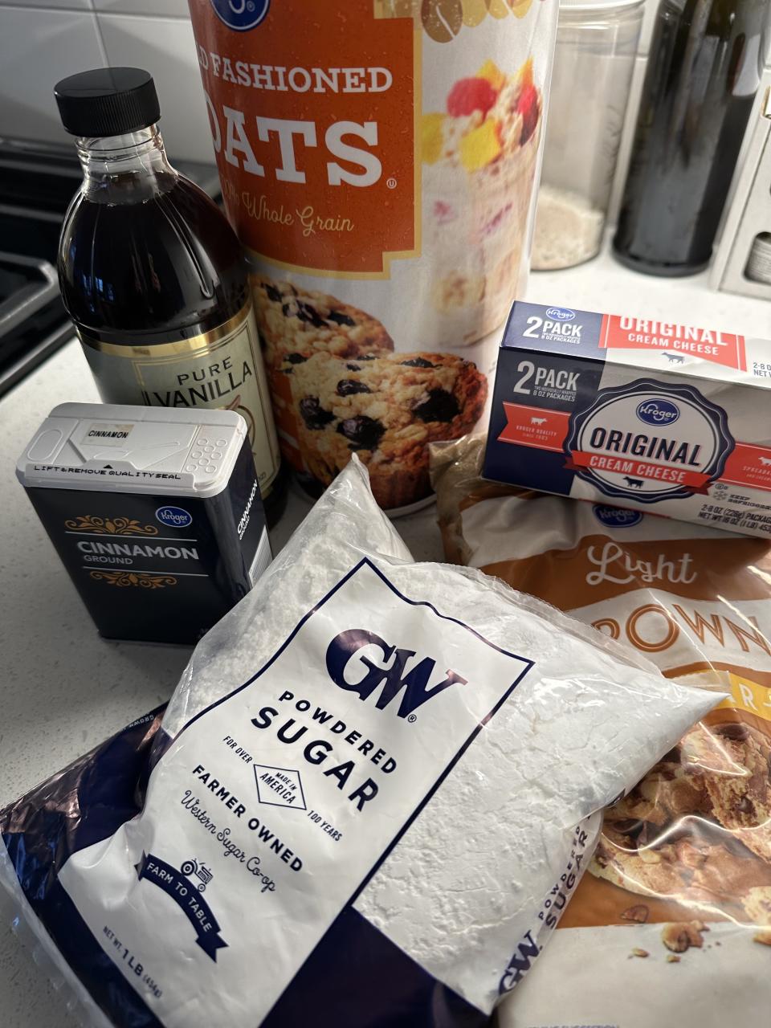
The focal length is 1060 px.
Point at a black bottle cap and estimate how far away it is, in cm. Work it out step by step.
Position in the image: (107, 102)
Endpoints: (58, 104), (157, 99)
Size in the image = √((157 - 58)² + (104 - 99)²) = 99 px
True size ≈ 3.1 cm
Depth = focal length × true size / size in the image = 1060 × 3.1 / 99 = 33.2 cm
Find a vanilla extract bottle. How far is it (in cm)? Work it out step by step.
Position in the image: (157, 271)
Endpoints: (79, 74), (271, 521)
Size in the image = √((271 - 79)² + (521 - 74)²) = 486 px
True size ≈ 16.1 cm
Depth = focal length × true size / size in the image = 1060 × 16.1 / 486 = 35.1 cm
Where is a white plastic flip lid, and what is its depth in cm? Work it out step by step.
Position in the image: (134, 450)
Endpoints: (18, 458), (241, 446)
Size in the image = √((241 - 18)² + (458 - 446)²) = 223 px
True size ≈ 7.2 cm
Depth = focal length × true size / size in the image = 1060 × 7.2 / 223 = 34.2 cm
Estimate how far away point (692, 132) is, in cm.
48.3
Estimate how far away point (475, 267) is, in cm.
37.4
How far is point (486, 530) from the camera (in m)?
0.392
